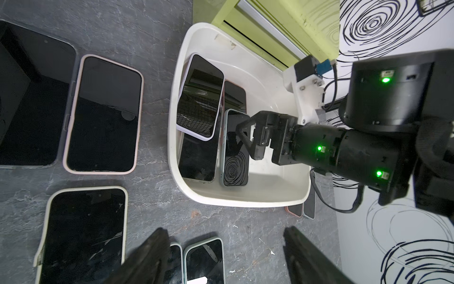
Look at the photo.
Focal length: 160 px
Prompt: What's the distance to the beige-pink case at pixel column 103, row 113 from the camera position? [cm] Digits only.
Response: 21.4

